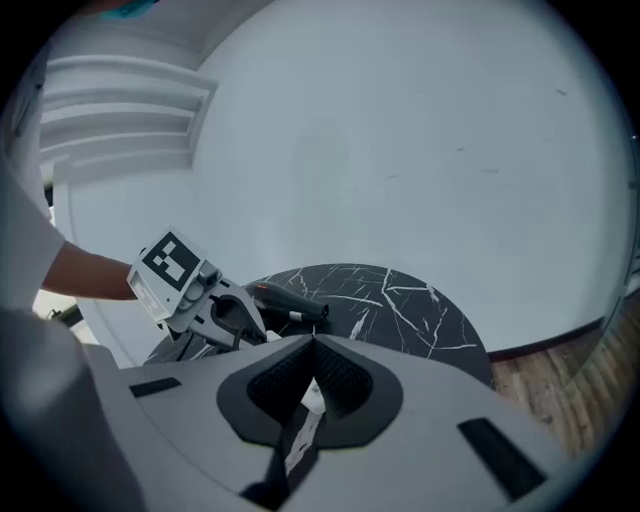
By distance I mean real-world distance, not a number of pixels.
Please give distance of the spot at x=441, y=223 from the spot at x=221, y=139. 119.5 cm
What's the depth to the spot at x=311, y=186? 59.7 cm
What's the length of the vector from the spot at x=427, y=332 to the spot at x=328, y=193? 55.1 cm
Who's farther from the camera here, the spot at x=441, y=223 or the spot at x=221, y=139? the spot at x=221, y=139
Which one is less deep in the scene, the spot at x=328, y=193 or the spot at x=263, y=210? the spot at x=328, y=193
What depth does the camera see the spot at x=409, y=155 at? 41.8 cm
